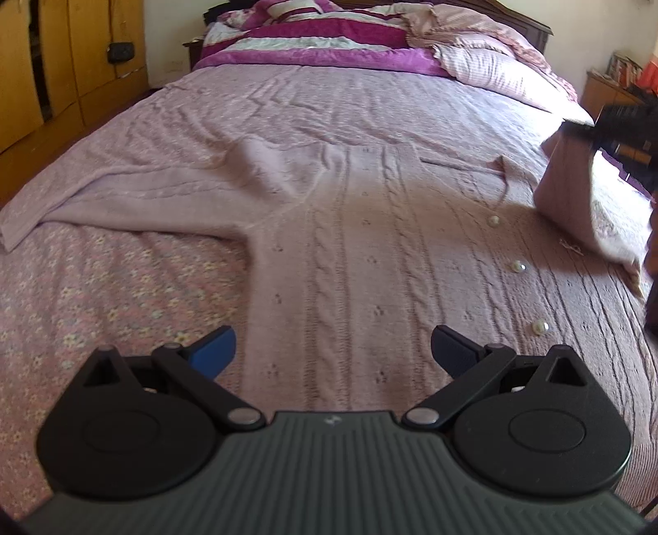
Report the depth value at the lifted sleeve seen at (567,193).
0.258m
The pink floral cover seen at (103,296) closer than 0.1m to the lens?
no
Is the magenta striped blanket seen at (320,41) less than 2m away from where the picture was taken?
yes
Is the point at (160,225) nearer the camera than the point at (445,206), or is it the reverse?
the point at (160,225)
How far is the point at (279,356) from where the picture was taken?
0.181m
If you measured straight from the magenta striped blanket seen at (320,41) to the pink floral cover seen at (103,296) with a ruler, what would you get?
1.462m
